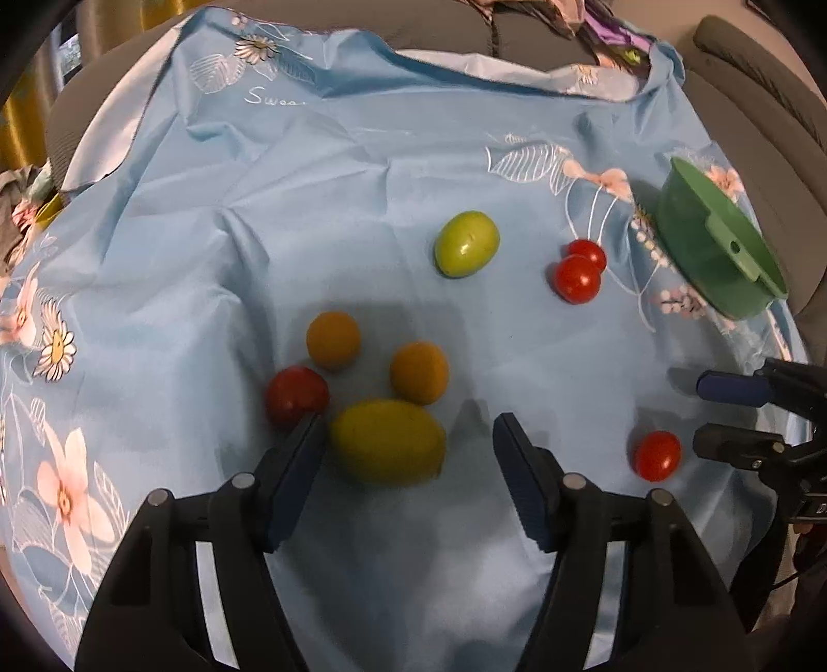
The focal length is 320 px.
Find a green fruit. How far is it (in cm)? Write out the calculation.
Position in the image: (466, 243)
Edge pixels: (445, 225), (485, 264)
Apparent span = √((485 − 445)² + (264 − 225)²) = 56 px
Physical span ≈ 3.1 cm
Depth = focal length × physical span ÷ apparent span = 320 × 3.1 ÷ 56 = 17.7 cm
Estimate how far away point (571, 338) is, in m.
0.17
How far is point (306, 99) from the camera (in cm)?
32.0
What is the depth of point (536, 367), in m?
0.16
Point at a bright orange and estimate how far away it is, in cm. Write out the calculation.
Position in the image: (420, 365)
Edge pixels: (390, 373), (448, 373)
Apparent span = 448 − 390 = 58 px
Physical span ≈ 2.5 cm
Depth = focal length × physical span ÷ apparent span = 320 × 2.5 ÷ 58 = 13.8 cm
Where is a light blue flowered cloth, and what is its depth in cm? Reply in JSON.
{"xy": [291, 176], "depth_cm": 17.0}
